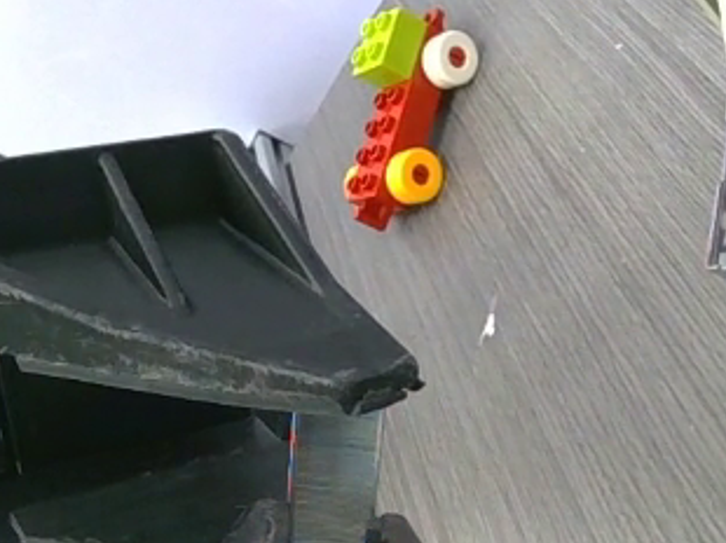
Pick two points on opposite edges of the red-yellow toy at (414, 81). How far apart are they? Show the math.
True size: about 10.1 cm
Edge pixels: (407, 206), (418, 14)
Size in the image = sqrt((418 - 407)^2 + (206 - 14)^2) = 192 px
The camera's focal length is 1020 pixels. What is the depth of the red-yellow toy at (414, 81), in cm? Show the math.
Distance = focal length * true size / size in the image = 1020 * 10.1 / 192 = 53.7 cm
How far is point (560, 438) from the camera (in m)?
0.38
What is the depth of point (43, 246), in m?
0.17
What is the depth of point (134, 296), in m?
0.15
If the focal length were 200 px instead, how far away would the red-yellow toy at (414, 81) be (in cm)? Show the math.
Distance = focal length * true size / size in the image = 200 * 10.1 / 192 = 10.5 cm
